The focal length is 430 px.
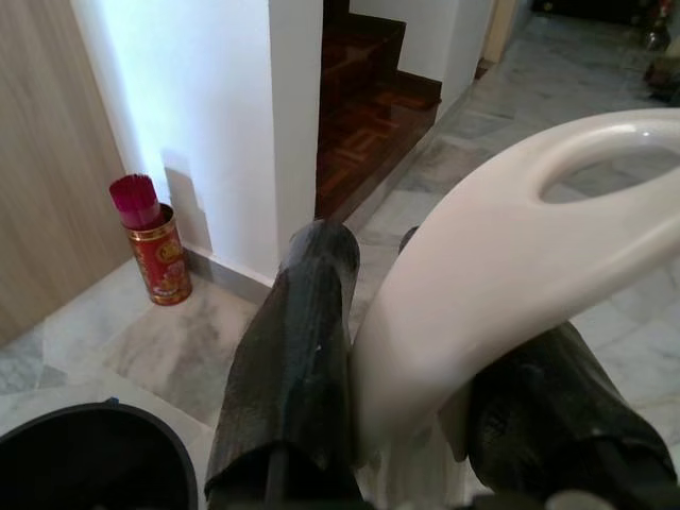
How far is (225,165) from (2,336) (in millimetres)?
608

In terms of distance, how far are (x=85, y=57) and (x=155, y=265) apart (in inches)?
17.31

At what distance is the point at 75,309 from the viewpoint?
100.7 cm

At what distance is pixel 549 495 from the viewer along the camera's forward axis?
0.066m

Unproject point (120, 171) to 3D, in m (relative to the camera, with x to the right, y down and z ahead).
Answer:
(-0.521, -0.195, 1.012)

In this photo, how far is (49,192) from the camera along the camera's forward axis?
88.0 centimetres

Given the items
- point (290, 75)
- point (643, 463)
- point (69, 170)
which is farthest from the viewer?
point (69, 170)

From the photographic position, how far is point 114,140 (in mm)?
968

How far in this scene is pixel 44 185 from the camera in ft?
2.844

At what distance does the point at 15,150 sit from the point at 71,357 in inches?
17.06

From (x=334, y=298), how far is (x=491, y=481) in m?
0.037

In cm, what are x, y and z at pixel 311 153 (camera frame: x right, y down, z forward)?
(-5.6, -20.2, 86.6)

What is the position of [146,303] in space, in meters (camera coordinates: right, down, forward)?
(-0.468, 0.120, 1.033)

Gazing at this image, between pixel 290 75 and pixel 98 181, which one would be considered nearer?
pixel 290 75

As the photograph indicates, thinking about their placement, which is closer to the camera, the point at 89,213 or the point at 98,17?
the point at 98,17

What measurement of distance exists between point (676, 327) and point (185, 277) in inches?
48.04

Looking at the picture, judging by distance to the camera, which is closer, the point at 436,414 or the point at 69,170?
the point at 436,414

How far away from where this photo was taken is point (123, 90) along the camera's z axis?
0.859 metres

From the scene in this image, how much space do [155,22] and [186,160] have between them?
0.849 feet

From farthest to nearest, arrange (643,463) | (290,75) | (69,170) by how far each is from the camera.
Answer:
(69,170), (290,75), (643,463)

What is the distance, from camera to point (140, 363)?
35.88 inches

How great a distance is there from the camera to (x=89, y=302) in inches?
40.36

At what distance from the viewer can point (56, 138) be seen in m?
0.856
